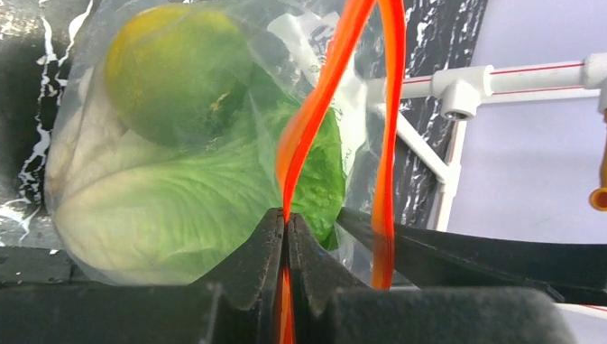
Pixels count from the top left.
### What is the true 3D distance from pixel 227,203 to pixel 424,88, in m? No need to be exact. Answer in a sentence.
From pixel 227,203 to pixel 424,88 it is 0.37 meters.

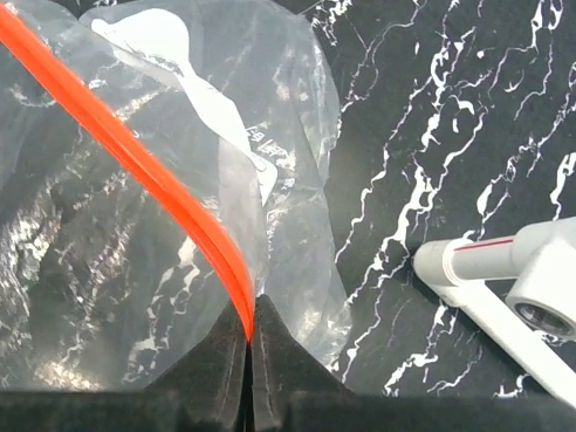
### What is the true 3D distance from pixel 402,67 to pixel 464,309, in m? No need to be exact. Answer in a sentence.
From pixel 402,67 to pixel 464,309 it is 0.19 meters.

